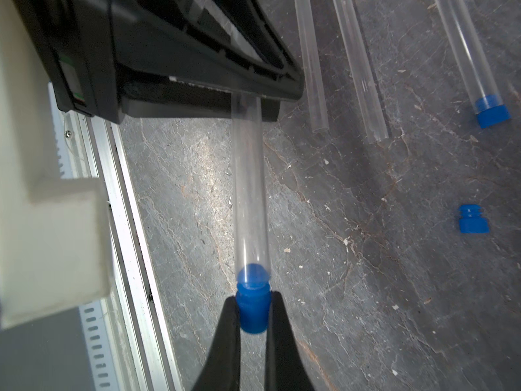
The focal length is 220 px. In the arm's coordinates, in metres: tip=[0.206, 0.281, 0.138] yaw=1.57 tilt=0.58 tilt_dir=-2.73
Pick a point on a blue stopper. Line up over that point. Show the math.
Blue stopper: pixel (474, 224)
Going straight down, the gripper lands at: (248, 314)
Error right in the picture: about 0.148 m
Error up in the picture: about 0.031 m
Picture right, in the arm's axes = (cos(yaw), sin(yaw)) = (cos(1.57), sin(1.57)) = (0.001, 1.000)
Picture up, in the arm's axes = (-sin(yaw), cos(yaw)) = (-1.000, 0.001)
Move = error right * picture right + error up * picture up = 0.148 * (0.001, 1.000) + 0.031 * (-1.000, 0.001) = (-0.031, 0.148) m
New position = tip + move = (0.206, 0.281) + (-0.031, 0.148) = (0.175, 0.429) m
Length of the move = sqrt((-0.031)^2 + 0.148^2) = 0.151 m
Lined up to begin with (within 0.02 m)? 0.151 >= 0.02, so no
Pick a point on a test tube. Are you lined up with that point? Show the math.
Test tube: pixel (491, 111)
Going straight down, the gripper lands at: (248, 314)
Error right in the picture: about 0.160 m
Error up in the picture: about 0.110 m
Picture right, in the arm's axes = (cos(yaw), sin(yaw)) = (cos(1.57), sin(1.57)) = (0.001, 1.000)
Picture up, in the arm's axes = (-sin(yaw), cos(yaw)) = (-1.000, 0.001)
Move = error right * picture right + error up * picture up = 0.160 * (0.001, 1.000) + 0.110 * (-1.000, 0.001) = (-0.110, 0.160) m
New position = tip + move = (0.206, 0.281) + (-0.110, 0.160) = (0.096, 0.441) m
Length of the move = sqrt((-0.110)^2 + 0.160^2) = 0.194 m
Lined up (within 0.02 m)? 0.194 >= 0.02, so no
